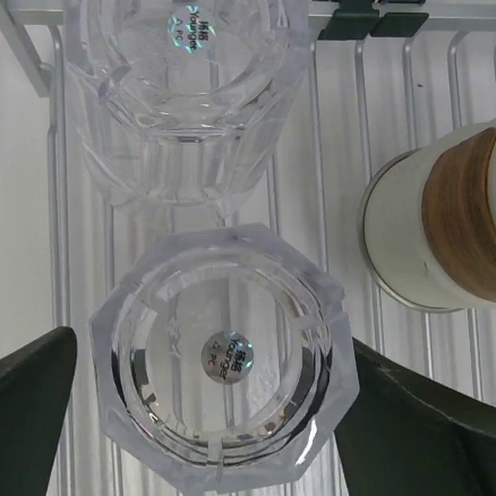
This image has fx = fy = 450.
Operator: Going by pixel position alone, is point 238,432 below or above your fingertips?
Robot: Below.
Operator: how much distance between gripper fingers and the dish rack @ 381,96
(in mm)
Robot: 192 mm.
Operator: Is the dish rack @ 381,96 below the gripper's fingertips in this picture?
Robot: No.
